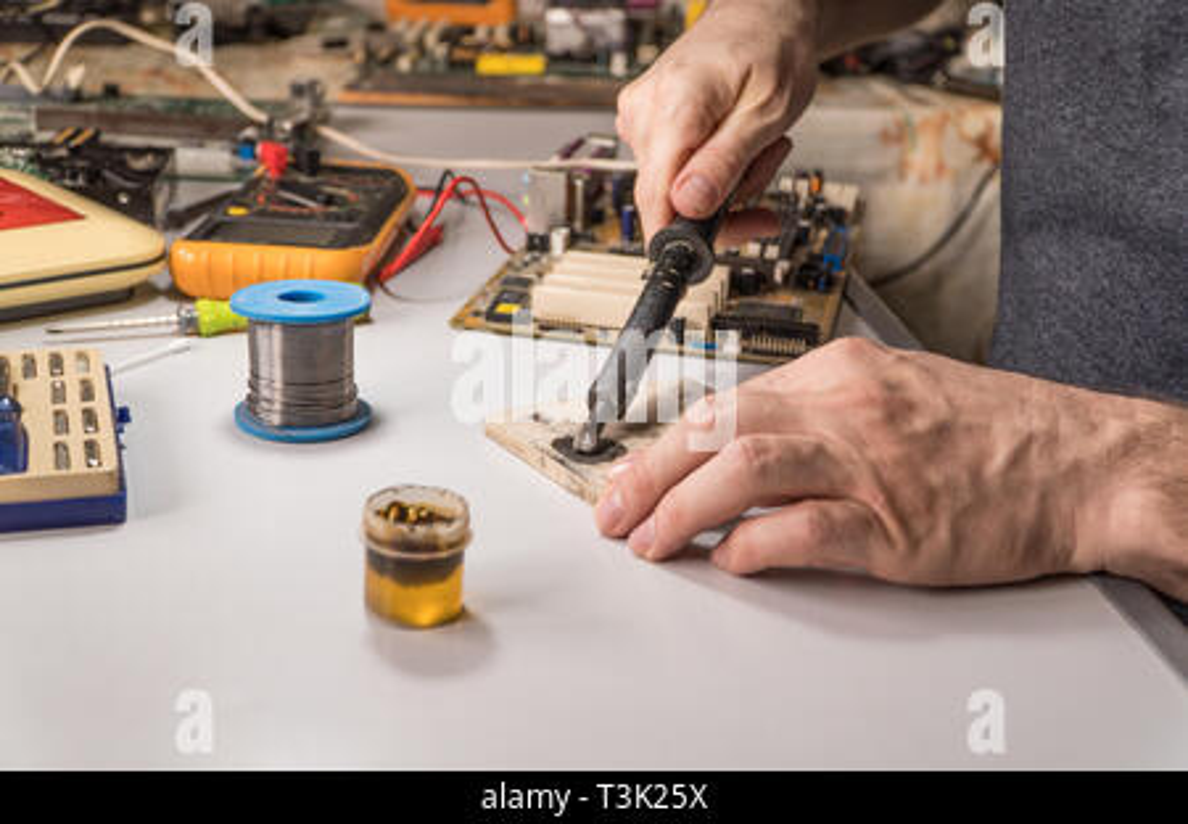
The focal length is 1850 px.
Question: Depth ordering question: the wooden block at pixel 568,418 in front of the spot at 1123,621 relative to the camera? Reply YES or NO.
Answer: NO

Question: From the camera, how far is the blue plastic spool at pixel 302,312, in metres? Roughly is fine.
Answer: Around 0.70 metres.

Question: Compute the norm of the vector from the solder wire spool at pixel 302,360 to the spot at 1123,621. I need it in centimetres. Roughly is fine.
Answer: I get 32 centimetres.

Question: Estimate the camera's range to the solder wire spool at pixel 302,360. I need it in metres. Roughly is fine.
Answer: Estimated at 0.71 metres.

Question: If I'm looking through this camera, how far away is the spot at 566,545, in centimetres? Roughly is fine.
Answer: Approximately 66 centimetres.

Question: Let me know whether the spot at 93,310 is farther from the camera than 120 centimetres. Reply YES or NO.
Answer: NO

